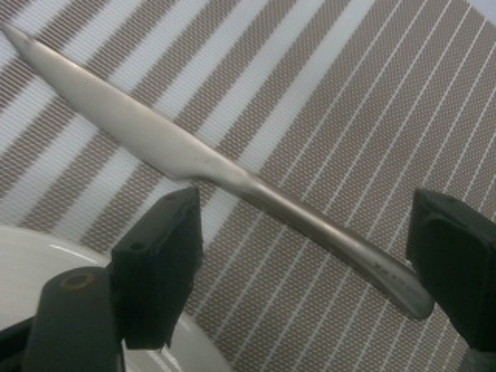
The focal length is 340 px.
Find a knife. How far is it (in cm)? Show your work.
Position in the image: (177, 152)
Edges: (23, 60), (433, 309)
Apparent size = sqrt((433 - 23)^2 + (309 - 60)^2) = 480 px
Physical size ≈ 23.6 cm
Distance from the camera = focal length * physical size / apparent size = 340 * 23.6 / 480 = 16.7 cm
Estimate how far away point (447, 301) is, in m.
0.080
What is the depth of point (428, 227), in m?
0.086
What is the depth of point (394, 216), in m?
0.188
